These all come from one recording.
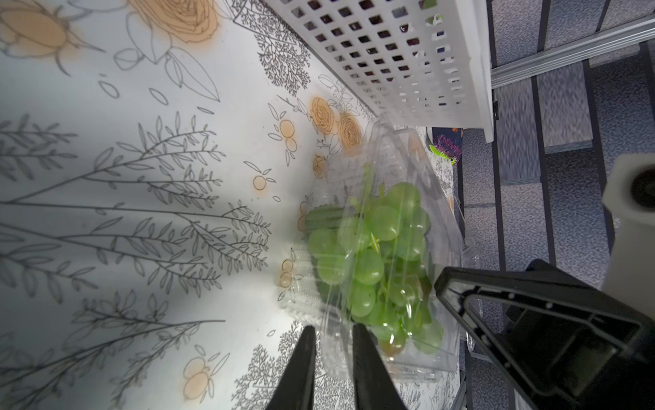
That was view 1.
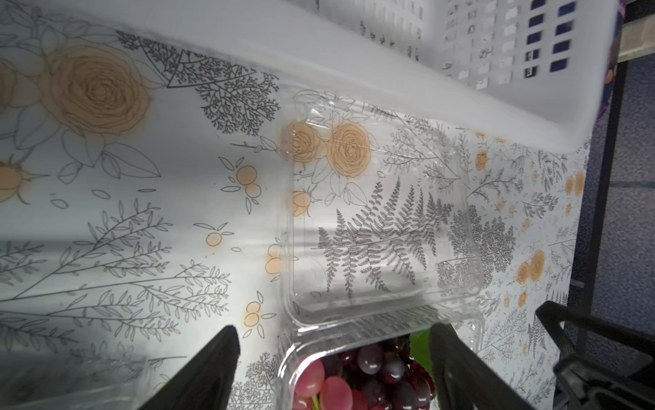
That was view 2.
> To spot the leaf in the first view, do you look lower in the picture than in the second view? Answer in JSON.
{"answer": "no"}
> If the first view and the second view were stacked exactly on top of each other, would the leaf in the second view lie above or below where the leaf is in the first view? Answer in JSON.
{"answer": "below"}
